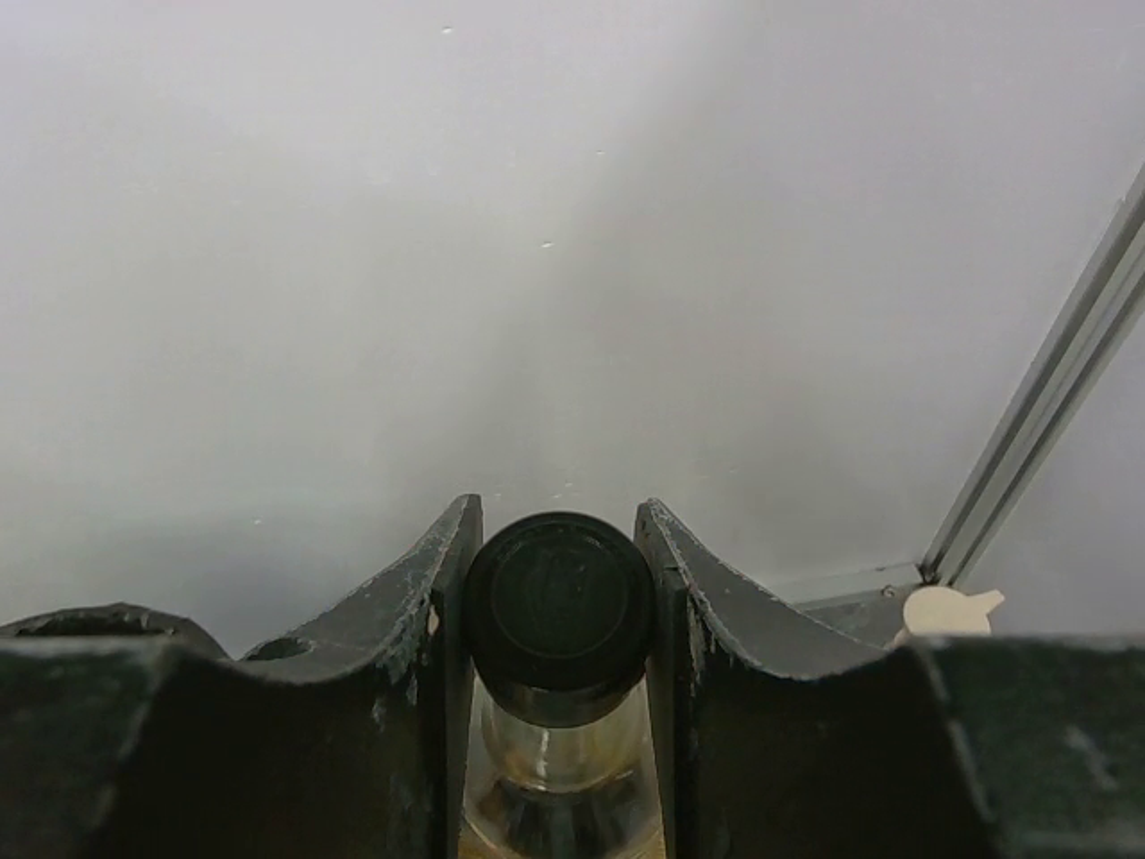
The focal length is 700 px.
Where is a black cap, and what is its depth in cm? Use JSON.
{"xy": [559, 589], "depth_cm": 11.4}
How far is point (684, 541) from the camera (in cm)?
11.7
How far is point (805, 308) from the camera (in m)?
0.446
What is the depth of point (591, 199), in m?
0.374
